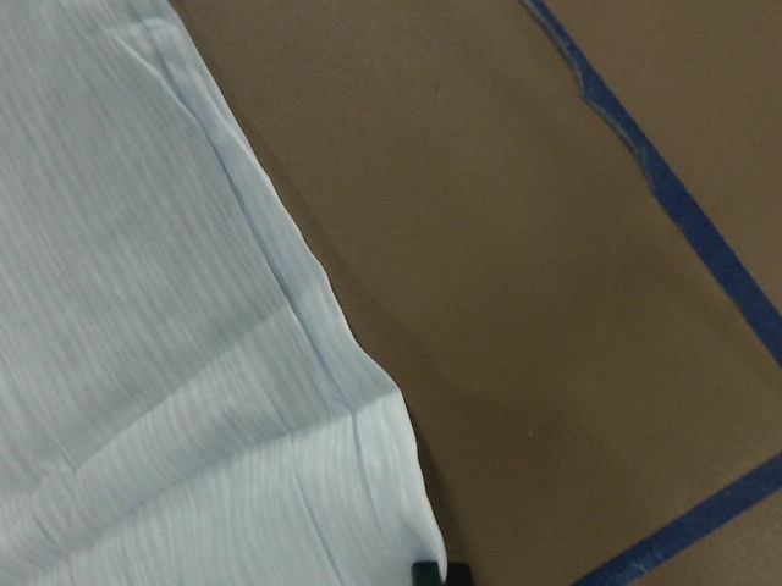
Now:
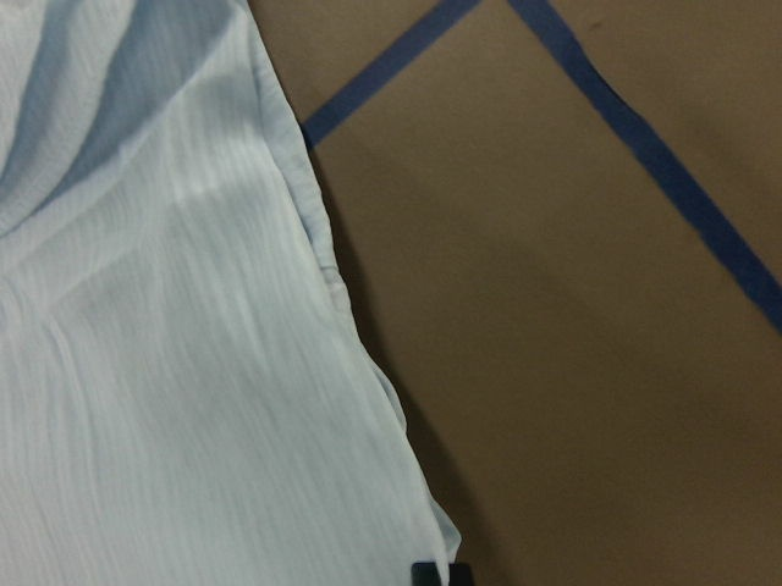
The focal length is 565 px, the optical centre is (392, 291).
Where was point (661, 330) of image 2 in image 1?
out of view
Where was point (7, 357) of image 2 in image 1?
out of view
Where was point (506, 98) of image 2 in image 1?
out of view
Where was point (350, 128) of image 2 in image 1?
out of view
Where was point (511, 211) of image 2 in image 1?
out of view
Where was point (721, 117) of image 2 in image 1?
out of view
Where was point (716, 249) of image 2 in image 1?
out of view
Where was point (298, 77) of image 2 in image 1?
out of view
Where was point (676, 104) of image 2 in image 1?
out of view
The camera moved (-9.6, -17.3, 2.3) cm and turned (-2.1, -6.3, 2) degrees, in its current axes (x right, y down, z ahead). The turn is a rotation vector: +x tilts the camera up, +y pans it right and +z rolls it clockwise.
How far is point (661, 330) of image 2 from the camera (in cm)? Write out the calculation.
In image 1: out of view, so can't triangulate
Depth ≈ 18.6 cm
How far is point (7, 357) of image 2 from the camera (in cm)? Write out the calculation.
In image 1: out of view, so can't triangulate
Depth ≈ 24.2 cm
